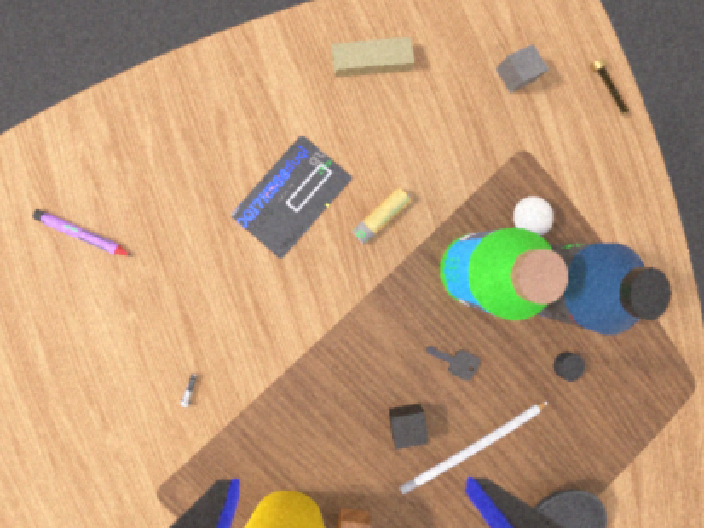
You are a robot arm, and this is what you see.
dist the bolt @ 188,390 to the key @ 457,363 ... 8.6 inches.
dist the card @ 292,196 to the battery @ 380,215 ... 2.8 inches.
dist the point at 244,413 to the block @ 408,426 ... 5.2 inches.
